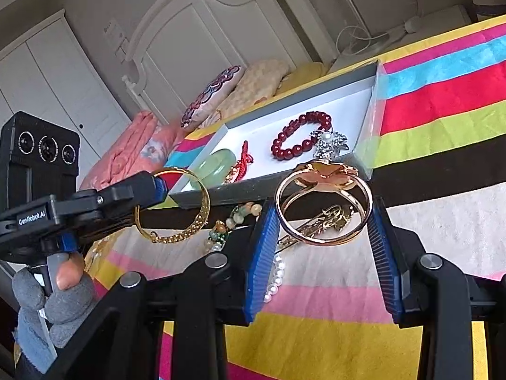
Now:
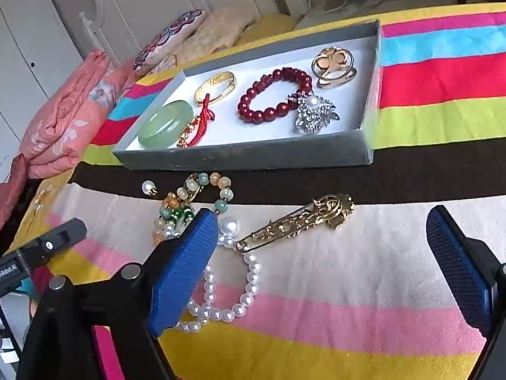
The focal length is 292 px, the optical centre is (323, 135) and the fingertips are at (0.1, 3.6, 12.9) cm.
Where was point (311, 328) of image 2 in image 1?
[317, 307]
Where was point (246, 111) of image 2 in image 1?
[278, 151]
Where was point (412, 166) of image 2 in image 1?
[401, 178]
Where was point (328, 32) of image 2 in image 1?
[342, 76]
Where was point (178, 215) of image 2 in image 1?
[224, 237]
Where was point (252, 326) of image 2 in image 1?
[274, 309]
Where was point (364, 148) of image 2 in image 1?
[362, 168]
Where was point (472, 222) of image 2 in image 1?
[446, 215]
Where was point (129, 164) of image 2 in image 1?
[184, 204]
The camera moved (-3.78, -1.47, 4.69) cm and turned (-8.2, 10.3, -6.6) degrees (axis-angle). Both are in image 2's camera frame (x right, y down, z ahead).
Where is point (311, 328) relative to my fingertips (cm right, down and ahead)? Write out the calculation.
In image 1: (317, 307)
Lens distortion: too large to triangulate
Depth by eye ≈ 11.9 cm
Right of the camera ≈ -0.6 cm
Down from the camera ≈ 9.4 cm
From the fingertips = (right, down, depth) - fingertips = (-0.6, 9.4, 11.9) - (0.1, 3.6, 12.9) = (-0.7, 5.8, -1.0) cm
If I closed now, would that point be between the fingertips? no
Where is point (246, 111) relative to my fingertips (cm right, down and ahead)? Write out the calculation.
In image 1: (278, 151)
Lens distortion: small
With the camera's turn undone = (278, 151) rotated by (8.2, -10.3, 6.6) degrees = (223, 100)
Shift in x = 223 - 246 = -23 px
Pixels from centre = 223 - 323 = -100 px
Depth = (focal length * move right - pixels from centre * move ahead) / shift = (292 * (-3.78) - (-100) * 4.69) / (-23) = (-1103.76 - (-469)) / (-23) = -634.76 / (-23) = 27.6 cm
Right of the camera ≈ -7.5 cm
Down from the camera ≈ -2.2 cm
From the fingertips = (right, down, depth) - fingertips = (-7.5, -2.2, 27.6) - (0.1, 3.6, 12.9) = (-7.6, -5.8, 14.7) cm
If I closed now, would that point be between the fingertips? no
